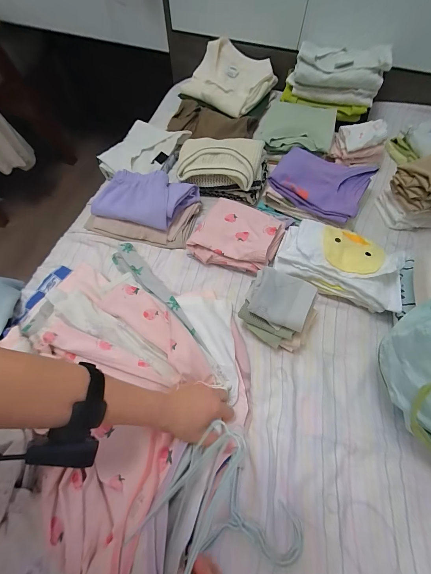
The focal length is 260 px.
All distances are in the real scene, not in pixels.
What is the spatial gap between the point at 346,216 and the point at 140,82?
0.967 meters

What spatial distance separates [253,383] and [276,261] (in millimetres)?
235

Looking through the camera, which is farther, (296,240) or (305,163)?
(305,163)

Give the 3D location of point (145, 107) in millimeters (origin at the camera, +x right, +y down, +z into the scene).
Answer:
(-304, -785, 1142)

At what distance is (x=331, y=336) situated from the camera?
50.4cm

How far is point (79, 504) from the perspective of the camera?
347mm

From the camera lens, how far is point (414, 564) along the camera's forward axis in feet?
1.167

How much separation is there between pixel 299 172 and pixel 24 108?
1.322 meters

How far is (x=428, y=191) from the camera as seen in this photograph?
51.8 centimetres

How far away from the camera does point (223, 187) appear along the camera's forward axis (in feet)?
2.084

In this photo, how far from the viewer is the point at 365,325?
513 mm

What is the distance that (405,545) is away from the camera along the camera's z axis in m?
0.364

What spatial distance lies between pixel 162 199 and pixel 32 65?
113.4 centimetres

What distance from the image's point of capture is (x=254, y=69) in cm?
77.0

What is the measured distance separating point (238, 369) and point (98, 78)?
128.2 centimetres

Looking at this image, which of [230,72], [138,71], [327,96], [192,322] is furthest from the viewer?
[138,71]

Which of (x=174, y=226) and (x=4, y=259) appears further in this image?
(x=4, y=259)

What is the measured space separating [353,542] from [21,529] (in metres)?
0.439

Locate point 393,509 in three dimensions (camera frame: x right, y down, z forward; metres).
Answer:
(0.262, 0.328, 0.385)

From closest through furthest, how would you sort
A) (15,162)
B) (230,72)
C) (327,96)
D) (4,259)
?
(327,96) < (230,72) < (15,162) < (4,259)

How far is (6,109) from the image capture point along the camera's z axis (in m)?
1.163

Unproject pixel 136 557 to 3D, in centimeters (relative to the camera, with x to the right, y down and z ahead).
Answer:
(-9.5, 32.3, 31.1)

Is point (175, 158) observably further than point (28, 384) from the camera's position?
Yes
